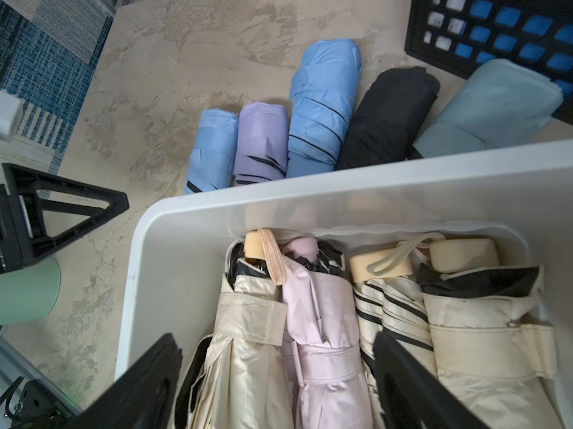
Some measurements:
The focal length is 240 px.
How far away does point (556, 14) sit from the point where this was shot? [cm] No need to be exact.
That's 18 cm.
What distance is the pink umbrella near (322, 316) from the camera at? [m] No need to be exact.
Around 0.20 m.
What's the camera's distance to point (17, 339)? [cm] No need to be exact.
Maybe 43 cm.
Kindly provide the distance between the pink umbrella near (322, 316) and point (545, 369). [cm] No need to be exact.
Straight line: 15 cm.
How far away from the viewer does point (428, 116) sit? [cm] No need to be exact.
Approximately 27 cm.
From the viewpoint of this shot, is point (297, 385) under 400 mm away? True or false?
true
